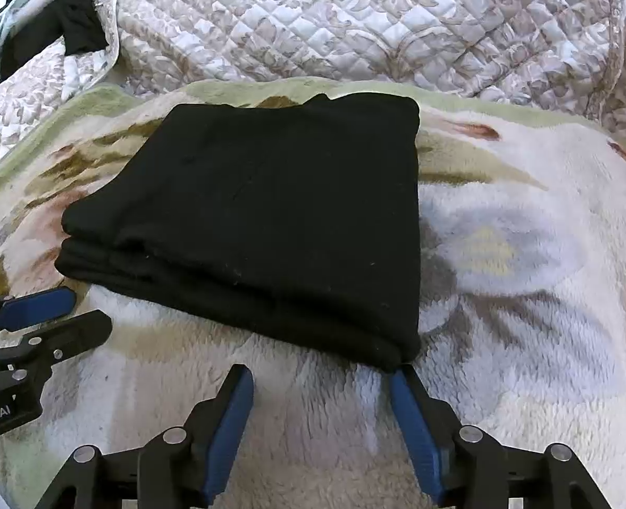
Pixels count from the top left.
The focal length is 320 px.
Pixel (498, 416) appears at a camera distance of 94 millimeters.
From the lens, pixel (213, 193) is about 169 millimeters away.
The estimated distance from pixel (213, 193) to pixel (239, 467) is 135 millimeters.
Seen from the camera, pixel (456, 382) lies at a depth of 108 millimeters.
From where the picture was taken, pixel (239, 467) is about 94 millimeters away.
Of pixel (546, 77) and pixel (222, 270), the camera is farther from pixel (546, 77).
